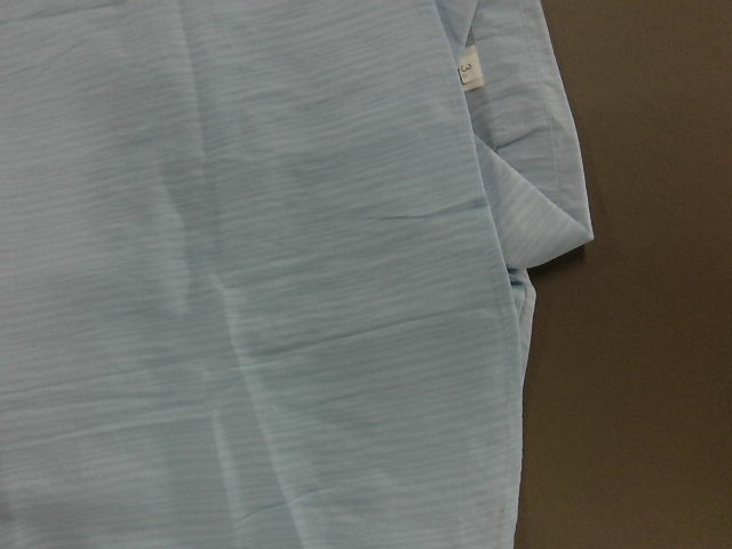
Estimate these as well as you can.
depth of point (x=580, y=516) = 273 millimeters
distance from point (x=579, y=313) to point (x=427, y=217) = 96 millimeters
range to point (x=613, y=454) = 273 millimeters
point (x=579, y=313) depth from viewpoint = 282 millimeters
point (x=631, y=525) z-depth = 269 millimeters
